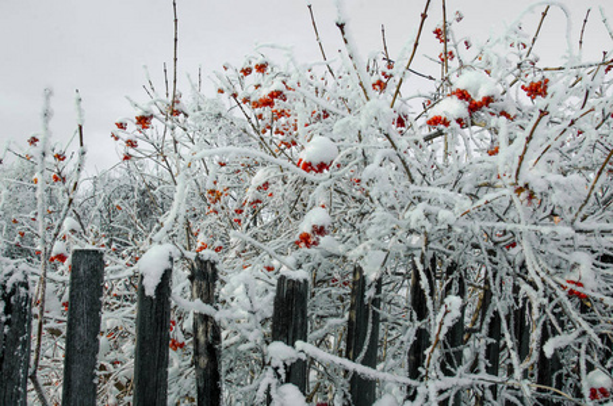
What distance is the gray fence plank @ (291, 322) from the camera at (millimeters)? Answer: 1516 millimeters
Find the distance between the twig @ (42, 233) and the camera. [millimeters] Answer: 1366 millimeters
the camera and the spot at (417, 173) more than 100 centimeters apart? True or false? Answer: true
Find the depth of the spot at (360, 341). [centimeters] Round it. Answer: 166 centimeters
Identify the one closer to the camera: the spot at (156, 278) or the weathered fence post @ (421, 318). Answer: the spot at (156, 278)
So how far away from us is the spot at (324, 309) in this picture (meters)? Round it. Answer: 2.13 meters
